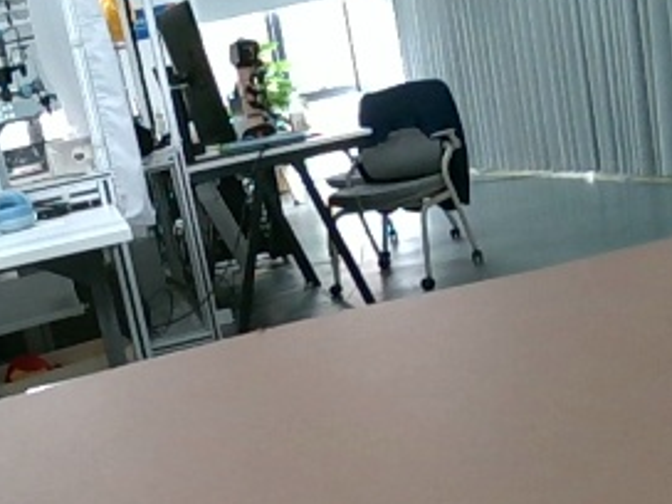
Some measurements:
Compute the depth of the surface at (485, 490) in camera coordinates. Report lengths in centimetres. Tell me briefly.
The surface at (485, 490) is at a depth of 31 cm.
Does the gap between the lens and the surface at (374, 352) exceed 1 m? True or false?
false
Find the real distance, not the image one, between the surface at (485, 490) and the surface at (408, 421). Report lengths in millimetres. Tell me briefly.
Taking depth into account, the surface at (485, 490) and the surface at (408, 421) are 78 mm apart.
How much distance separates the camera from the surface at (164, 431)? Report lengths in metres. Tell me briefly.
From the viewpoint of this photo, the surface at (164, 431) is 0.42 m away.
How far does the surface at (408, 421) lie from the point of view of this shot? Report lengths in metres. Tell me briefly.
The surface at (408, 421) is at a depth of 0.38 m.
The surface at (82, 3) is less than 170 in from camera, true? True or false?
true
